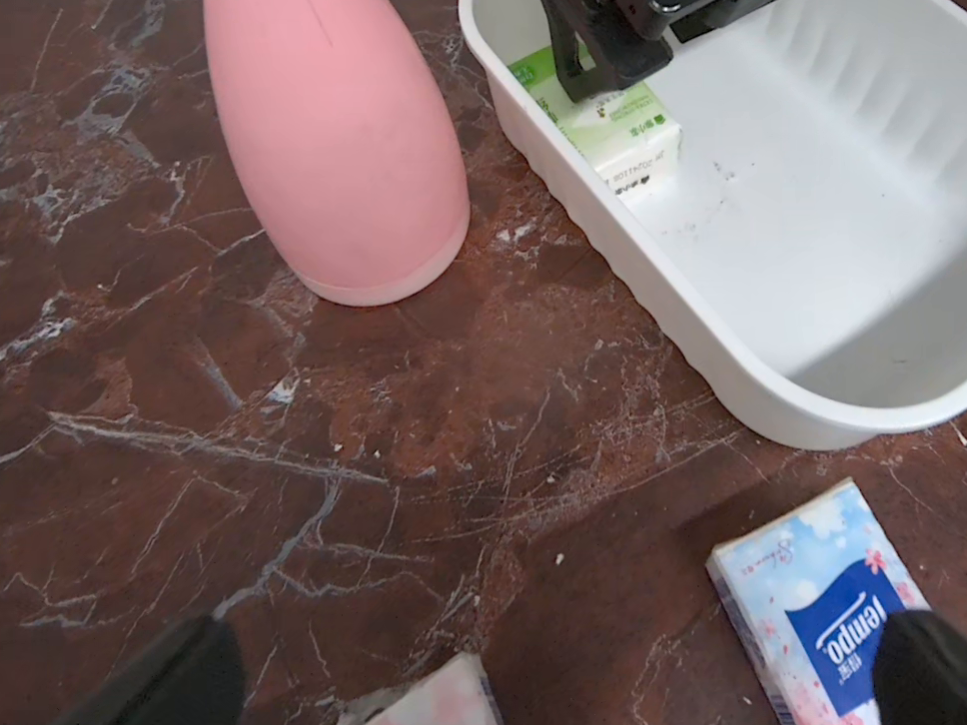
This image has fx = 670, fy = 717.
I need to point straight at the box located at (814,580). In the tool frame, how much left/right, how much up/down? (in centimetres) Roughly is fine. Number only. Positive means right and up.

8, -8

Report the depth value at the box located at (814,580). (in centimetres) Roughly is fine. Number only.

20

